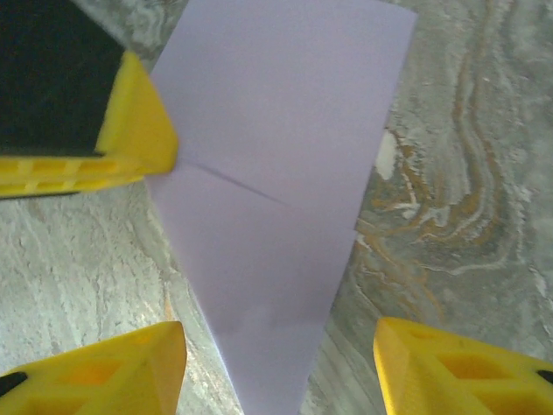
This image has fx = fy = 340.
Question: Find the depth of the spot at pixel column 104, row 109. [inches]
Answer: About 3.7 inches

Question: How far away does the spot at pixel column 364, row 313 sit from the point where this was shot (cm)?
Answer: About 13.3 centimeters

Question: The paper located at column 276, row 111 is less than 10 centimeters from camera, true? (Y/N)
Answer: N

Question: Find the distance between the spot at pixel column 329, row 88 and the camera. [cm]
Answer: About 15.2 centimeters

